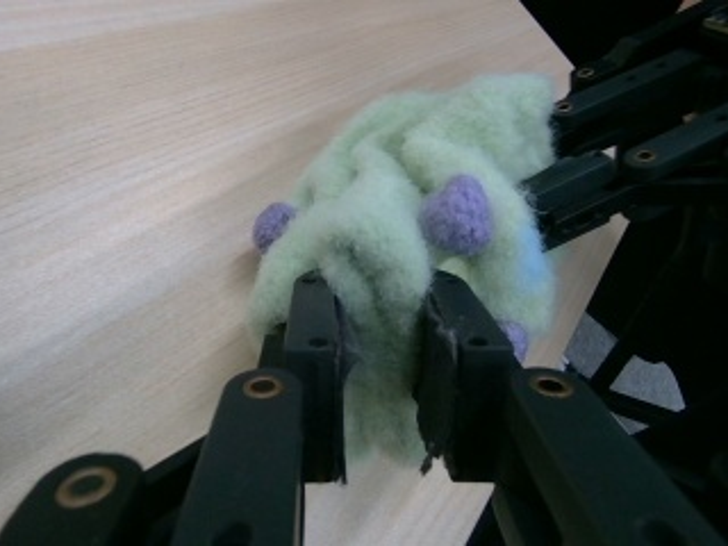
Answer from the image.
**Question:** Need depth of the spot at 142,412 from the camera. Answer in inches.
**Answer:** 4.3 in

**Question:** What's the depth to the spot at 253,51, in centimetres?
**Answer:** 18.6 cm

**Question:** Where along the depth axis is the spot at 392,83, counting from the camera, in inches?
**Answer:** 9.0 in

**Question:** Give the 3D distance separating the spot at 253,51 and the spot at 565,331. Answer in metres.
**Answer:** 0.173 m

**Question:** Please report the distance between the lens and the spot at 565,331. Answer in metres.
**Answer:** 0.219 m

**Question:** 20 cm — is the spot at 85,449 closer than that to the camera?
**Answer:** yes

